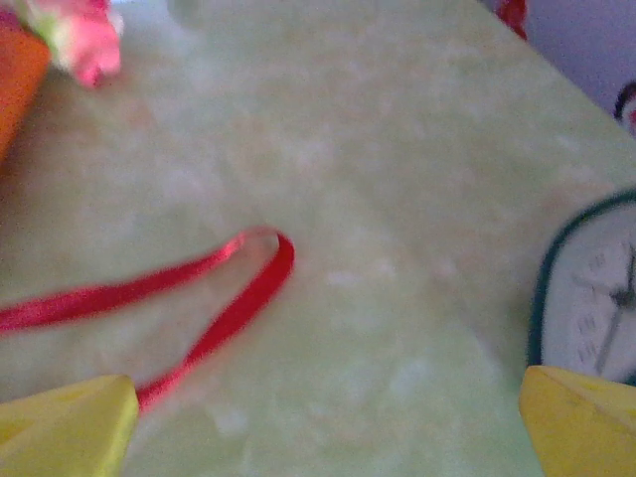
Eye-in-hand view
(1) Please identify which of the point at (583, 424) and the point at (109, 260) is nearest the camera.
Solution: the point at (583, 424)
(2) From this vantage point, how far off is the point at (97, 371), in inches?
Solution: 6.3 inches
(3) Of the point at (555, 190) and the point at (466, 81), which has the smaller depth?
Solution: the point at (555, 190)
